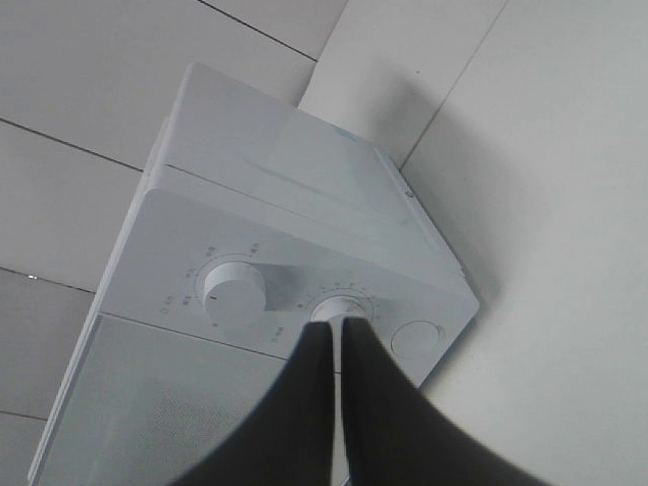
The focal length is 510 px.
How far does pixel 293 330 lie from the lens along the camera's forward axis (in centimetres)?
34.0

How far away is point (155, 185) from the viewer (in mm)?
280

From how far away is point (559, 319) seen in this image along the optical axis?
0.306m

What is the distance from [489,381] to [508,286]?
66mm

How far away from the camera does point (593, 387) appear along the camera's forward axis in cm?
26.9

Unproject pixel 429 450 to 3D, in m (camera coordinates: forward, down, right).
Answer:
(0.070, 0.028, 0.014)

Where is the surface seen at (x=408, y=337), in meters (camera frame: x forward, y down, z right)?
(0.357, 0.065, 0.059)

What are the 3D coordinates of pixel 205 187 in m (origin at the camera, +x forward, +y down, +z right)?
(0.307, -0.034, -0.071)

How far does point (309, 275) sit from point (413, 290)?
73 millimetres

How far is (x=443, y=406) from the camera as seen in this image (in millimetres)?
359

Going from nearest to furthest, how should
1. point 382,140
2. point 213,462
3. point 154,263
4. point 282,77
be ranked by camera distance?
1. point 213,462
2. point 154,263
3. point 382,140
4. point 282,77

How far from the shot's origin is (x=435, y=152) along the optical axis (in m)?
0.520

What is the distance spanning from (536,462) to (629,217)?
14.6 centimetres

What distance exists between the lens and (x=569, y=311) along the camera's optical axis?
30.2cm

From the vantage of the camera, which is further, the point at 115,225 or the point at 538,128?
the point at 115,225

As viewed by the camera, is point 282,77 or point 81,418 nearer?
point 81,418

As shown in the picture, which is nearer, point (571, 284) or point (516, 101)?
point (571, 284)

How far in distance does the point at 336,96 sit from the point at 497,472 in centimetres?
85.9

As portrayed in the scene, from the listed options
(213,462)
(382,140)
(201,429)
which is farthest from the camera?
(382,140)

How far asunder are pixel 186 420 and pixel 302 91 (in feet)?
2.689

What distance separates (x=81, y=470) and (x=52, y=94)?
0.797m

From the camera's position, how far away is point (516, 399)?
1.010 ft

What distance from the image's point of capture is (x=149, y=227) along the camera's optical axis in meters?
0.290
